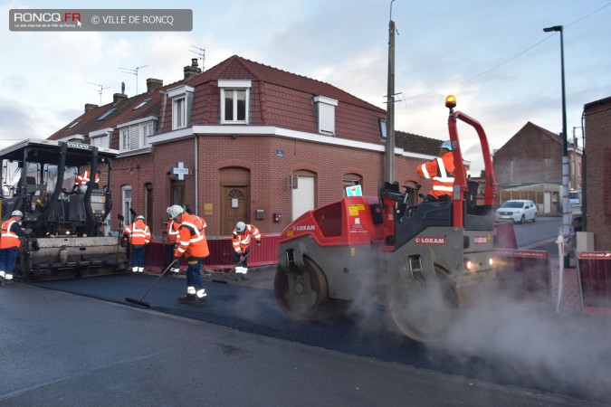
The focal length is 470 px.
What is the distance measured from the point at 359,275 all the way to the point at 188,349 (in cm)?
231

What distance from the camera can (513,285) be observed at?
265 inches

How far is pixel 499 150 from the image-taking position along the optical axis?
52562mm

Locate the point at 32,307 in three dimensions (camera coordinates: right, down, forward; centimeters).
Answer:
(-464, 177, 793)

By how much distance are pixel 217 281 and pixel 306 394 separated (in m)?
7.06

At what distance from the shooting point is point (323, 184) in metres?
17.6

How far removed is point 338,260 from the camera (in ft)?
20.5

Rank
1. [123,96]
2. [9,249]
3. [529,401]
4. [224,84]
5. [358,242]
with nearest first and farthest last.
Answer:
[529,401]
[358,242]
[9,249]
[224,84]
[123,96]

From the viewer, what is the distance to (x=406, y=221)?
564cm

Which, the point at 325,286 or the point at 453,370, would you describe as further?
the point at 325,286

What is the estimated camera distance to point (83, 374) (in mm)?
4684

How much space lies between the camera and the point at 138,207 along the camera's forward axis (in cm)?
2000

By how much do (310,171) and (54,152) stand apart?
8.50 metres

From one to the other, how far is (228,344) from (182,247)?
2.80 metres

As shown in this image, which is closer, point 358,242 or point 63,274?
point 358,242

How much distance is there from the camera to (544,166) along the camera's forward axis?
157 feet

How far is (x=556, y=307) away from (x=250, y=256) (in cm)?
830

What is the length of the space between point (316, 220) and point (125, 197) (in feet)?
56.2

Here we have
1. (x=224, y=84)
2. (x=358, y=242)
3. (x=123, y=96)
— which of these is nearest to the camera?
(x=358, y=242)

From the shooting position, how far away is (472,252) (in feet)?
17.4

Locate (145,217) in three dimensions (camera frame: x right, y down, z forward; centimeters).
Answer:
(-676, 59, 1972)

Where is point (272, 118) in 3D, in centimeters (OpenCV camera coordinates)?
(-114, -290, 1584)

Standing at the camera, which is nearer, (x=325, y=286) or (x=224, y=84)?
(x=325, y=286)
